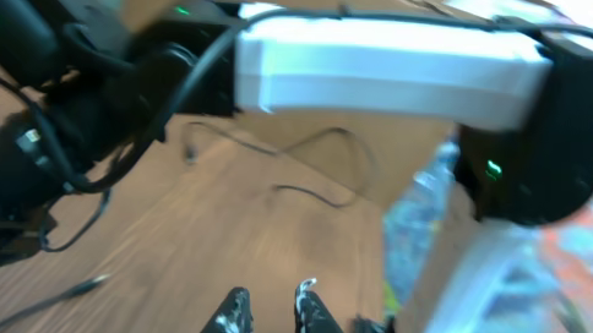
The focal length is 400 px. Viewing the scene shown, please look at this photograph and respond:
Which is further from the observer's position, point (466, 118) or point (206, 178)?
point (206, 178)

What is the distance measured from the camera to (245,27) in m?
0.227

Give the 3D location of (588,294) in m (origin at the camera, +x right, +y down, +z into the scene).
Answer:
(0.712, 0.313, 0.996)

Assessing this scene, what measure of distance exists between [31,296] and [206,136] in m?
0.506

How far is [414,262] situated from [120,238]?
0.794m

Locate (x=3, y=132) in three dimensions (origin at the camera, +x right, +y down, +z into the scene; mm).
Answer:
(-179, -21, 233)

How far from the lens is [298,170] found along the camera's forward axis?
3.134 ft

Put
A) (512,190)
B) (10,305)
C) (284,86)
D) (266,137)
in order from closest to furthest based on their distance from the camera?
(284,86) → (512,190) → (10,305) → (266,137)

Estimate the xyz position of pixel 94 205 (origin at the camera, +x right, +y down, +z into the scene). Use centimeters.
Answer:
(-29.8, 5.7, 57.3)

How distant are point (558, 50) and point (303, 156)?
2.512 ft

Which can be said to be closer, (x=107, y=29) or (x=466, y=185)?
(x=107, y=29)

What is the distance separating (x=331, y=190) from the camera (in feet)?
3.134

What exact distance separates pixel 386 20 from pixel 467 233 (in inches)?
6.91

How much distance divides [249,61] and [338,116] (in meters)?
0.716

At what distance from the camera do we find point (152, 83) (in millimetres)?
222

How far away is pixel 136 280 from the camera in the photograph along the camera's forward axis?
20.04 inches

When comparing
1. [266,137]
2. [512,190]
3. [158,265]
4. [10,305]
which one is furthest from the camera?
[266,137]

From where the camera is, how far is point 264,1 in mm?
857

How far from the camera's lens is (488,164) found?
287 millimetres

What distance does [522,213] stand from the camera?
28.0 cm

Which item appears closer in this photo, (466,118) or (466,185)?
(466,118)

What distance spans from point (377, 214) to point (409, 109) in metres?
0.739

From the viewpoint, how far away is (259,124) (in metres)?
0.977
